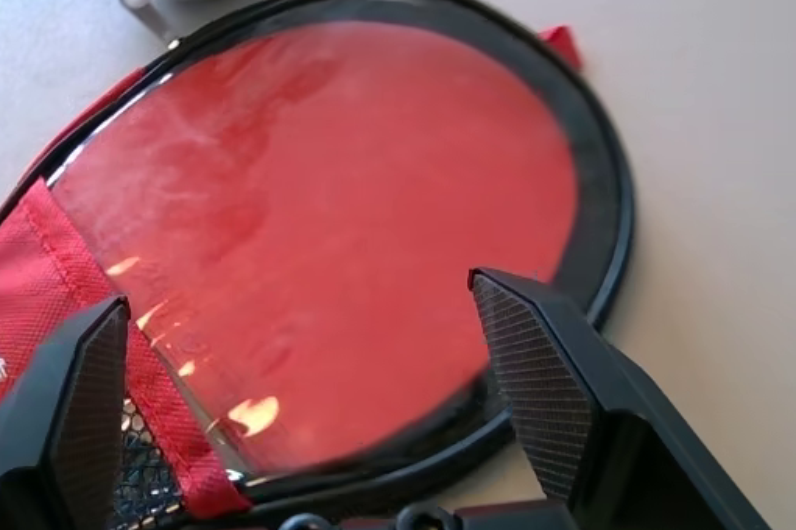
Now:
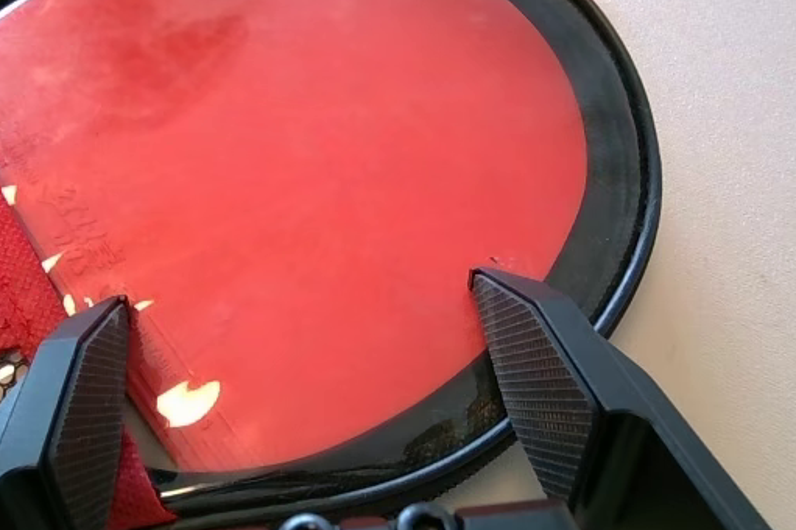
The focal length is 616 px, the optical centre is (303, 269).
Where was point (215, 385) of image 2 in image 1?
[273, 399]
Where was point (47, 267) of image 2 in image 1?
[141, 325]
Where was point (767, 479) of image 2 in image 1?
[775, 451]
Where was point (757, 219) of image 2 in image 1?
[746, 221]
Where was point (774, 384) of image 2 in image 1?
[775, 366]
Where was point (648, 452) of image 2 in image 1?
on the gripper
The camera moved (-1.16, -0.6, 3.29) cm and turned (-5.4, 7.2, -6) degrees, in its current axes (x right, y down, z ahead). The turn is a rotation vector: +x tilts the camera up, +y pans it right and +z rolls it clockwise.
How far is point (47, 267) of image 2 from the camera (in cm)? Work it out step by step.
Same point in image 1: (141, 325)
Lens distortion: small
Without the rotation = (141, 325) rotated by (5.4, -7.2, 6) degrees = (53, 246)
Shift in y = 246 − 267 = -21 px
Pixels from centre = 246 − 269 = -23 px
Depth = (focal length × move down − pixels from centre × move ahead) / shift = (616 × (-0.6) − (-23) × 3.29) / (-21) = (-369.6 − (-75.67)) / (-21) = -293.93 / (-21) = 14.0 cm
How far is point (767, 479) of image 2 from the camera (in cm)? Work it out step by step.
Same point in image 1: (775, 451)
Lens distortion: small
Without the rotation = (775, 451) rotated by (5.4, -7.2, 6) degrees = (637, 417)
Shift in x = 637 − 767 = -130 px
Pixels from centre = 637 − 303 = 334 px
Depth = (focal length × move right − pixels from centre × move ahead) / shift = (616 × (-1.16) − 334 × 3.29) / (-130) = (-714.56 − 1098.86) / (-130) = -1813.42 / (-130) = 13.9 cm
